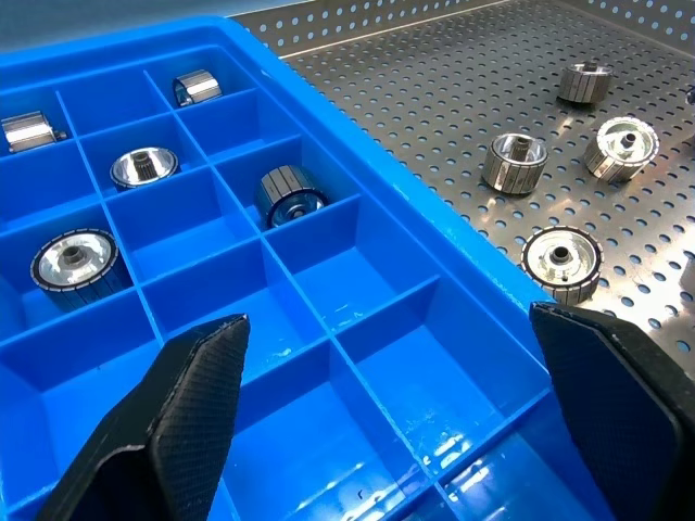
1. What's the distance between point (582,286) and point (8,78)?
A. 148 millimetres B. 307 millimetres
B.
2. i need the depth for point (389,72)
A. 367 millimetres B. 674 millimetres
A.
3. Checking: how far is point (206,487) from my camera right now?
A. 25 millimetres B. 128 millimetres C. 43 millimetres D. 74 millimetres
D.
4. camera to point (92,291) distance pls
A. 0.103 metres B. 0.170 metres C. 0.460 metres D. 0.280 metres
B.
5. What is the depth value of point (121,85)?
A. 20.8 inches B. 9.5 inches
B.
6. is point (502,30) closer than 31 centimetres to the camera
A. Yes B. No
B.
